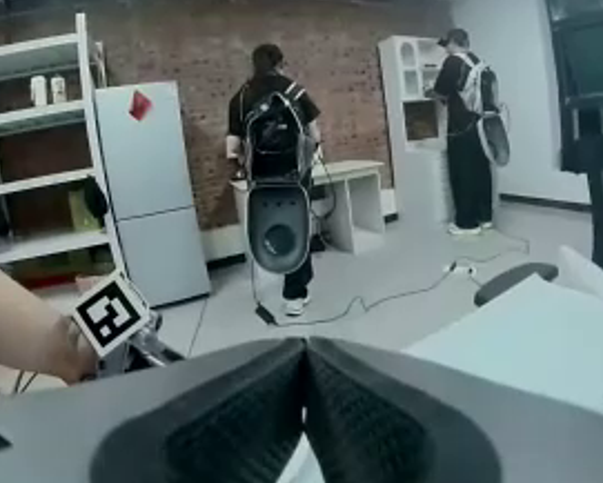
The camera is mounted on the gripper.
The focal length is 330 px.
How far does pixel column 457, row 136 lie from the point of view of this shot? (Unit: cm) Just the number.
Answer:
262.3
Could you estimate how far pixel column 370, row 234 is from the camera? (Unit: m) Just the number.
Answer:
2.960
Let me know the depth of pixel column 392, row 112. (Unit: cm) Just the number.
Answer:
321.6
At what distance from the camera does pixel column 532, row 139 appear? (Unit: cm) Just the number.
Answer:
303.0
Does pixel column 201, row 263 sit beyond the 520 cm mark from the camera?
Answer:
nope
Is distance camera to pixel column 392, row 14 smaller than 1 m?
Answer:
nope
